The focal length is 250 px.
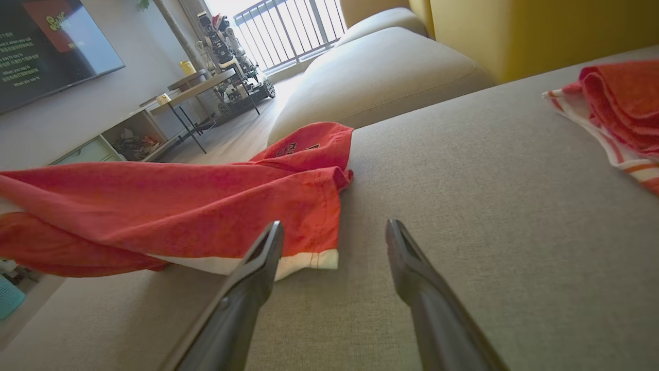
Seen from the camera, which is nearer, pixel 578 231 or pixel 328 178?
pixel 578 231

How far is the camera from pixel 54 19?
1900 millimetres

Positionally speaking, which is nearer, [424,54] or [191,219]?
[191,219]

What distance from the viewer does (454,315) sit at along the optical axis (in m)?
0.06

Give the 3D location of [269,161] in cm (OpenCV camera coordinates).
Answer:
(-6.2, -4.5, 25.9)

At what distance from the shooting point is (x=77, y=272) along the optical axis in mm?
192

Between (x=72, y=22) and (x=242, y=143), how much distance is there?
1877 millimetres

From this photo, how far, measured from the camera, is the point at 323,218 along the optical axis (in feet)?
0.64

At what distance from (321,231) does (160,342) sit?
0.554 ft

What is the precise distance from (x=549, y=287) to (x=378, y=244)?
10.4cm

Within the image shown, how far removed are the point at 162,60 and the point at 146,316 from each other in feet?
11.99

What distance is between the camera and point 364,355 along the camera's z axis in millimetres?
146

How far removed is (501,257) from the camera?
154 mm

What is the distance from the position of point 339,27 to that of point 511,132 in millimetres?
4028

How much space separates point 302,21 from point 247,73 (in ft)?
4.49

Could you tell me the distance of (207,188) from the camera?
233 millimetres

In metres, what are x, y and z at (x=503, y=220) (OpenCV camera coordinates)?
(0.118, 0.010, 0.171)

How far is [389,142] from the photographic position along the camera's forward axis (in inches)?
12.32

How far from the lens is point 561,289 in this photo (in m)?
0.13

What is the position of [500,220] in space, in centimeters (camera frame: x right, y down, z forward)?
(11.7, 1.0, 17.2)

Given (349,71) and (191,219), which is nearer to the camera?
(191,219)

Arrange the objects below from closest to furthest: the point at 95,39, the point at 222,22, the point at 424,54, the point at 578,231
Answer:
1. the point at 578,231
2. the point at 424,54
3. the point at 95,39
4. the point at 222,22

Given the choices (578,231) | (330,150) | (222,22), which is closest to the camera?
(578,231)
